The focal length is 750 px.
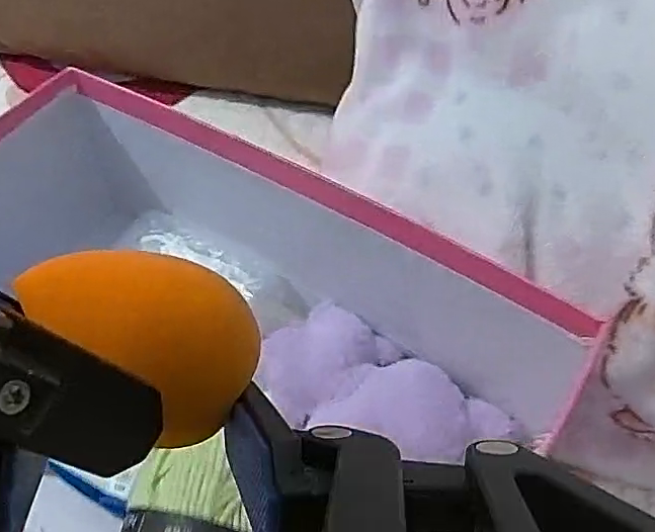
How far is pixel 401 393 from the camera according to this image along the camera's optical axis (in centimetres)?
32.2

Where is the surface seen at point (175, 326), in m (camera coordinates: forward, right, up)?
(0.131, -0.027, -0.011)

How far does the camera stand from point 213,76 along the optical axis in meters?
0.475

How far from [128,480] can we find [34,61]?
1.191 ft

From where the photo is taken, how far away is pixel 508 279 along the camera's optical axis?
272 mm

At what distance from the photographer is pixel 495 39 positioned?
0.307 m

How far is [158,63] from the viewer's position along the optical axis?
1.580 ft

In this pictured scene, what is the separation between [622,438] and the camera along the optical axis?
0.322m

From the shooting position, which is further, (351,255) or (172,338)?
(351,255)

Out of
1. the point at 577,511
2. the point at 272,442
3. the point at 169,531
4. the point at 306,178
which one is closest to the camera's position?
the point at 577,511

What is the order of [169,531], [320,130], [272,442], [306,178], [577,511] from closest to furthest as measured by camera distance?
[577,511] → [272,442] → [169,531] → [306,178] → [320,130]

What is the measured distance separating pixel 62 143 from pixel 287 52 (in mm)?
144

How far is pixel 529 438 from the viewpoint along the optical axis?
1.080 feet

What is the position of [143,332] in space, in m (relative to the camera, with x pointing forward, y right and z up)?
(0.128, -0.032, -0.012)

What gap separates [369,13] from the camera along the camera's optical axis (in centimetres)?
34.0

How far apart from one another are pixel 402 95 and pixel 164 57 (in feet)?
0.677

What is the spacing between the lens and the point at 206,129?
1.066 ft

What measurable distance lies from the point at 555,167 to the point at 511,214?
1.06 inches

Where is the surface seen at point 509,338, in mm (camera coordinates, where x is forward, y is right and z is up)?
(293, 73, -28)

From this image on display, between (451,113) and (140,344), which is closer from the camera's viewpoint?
(140,344)

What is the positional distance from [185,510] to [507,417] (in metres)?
0.151

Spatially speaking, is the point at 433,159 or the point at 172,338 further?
the point at 433,159

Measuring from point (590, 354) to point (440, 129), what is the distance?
121 mm
